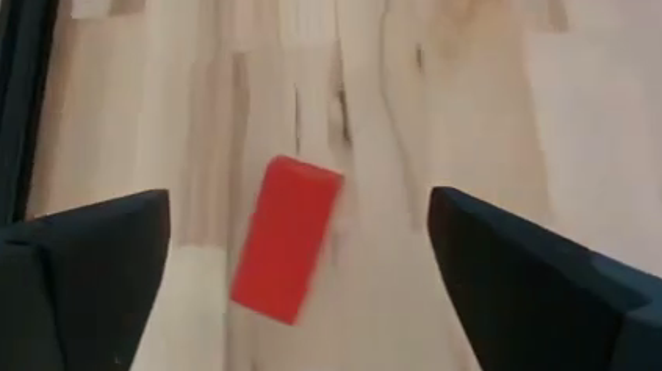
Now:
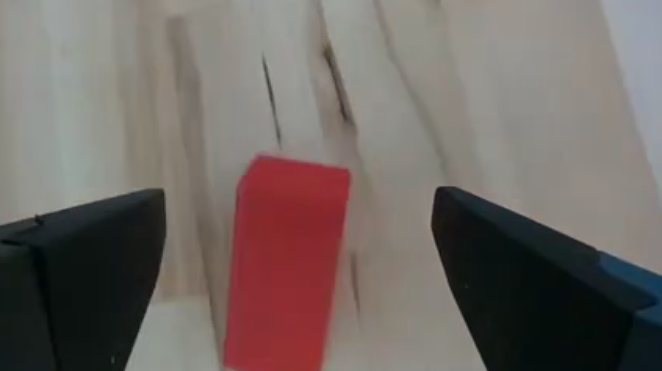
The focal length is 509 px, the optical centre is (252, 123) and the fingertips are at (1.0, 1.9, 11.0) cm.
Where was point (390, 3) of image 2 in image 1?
[389, 69]
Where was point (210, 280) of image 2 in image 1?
[231, 238]
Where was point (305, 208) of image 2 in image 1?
[306, 198]
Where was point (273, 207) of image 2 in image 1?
[283, 193]
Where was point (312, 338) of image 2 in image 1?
[298, 284]
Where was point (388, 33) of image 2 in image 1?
[385, 88]
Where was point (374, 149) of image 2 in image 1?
[363, 163]
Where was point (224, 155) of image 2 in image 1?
[256, 153]
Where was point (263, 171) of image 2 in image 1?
[280, 167]
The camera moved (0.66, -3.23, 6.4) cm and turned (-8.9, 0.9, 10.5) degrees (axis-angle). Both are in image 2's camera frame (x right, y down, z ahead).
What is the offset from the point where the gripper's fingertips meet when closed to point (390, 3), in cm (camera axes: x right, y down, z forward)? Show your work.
In image 1: (389, 69)
Lens distortion: small
Without the rotation = (389, 69) rotated by (8.9, -0.9, -10.5) degrees = (365, -37)
Parallax in y = -37 − 3 = -40 px
Pixels from centre = -37 − 123 = -160 px
Depth = (focal length × move down − pixels from centre × move ahead) / parallax = (509 × (-3.23) − (-160) × 6.4) / (-40) = (-1644.07 − (-1024)) / (-40) = -620.07 / (-40) = 15.5 cm
Right of the camera = (x − centre x) × depth / focal length = (390 − 252) × 15.5 / 509 = 4.2 cm
Down from the camera = (y − centre y) × depth / focal length = (3 − 123) × 15.5 / 509 = -3.7 cm
Offset = (right, down, depth) − fingertips = (4.2, -3.7, 15.5) − (1.0, 1.9, 11.0) = (3.2, -5.6, 4.5) cm
Would closing now pinch that exact spot? no
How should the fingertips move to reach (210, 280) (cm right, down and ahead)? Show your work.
In image 1: (231, 238)
Lens distortion: small
Without the rotation = (231, 238) rotated by (8.9, -0.9, -10.5) degrees = (237, 160)
Parallax in y = 160 − 280 = -120 px
Pixels from centre = 160 − 123 = 37 px
Depth = (focal length × move down − pixels from centre × move ahead) / parallax = (509 × (-3.23) − 37 × 6.4) / (-120) = (-1644.07 − 236.8) / (-120) = -1880.87 / (-120) = 15.7 cm
Right of the camera = (x − centre x) × depth / focal length = (210 − 252) × 15.7 / 509 = -1.3 cm
Down from the camera = (y − centre y) × depth / focal length = (280 − 123) × 15.7 / 509 = 4.8 cm
Offset = (right, down, depth) − fingertips = (-1.3, 4.8, 15.7) − (1.0, 1.9, 11.0) = (-2.3, 2.9, 4.7) cm
Would closing now pinch that exact spot? no
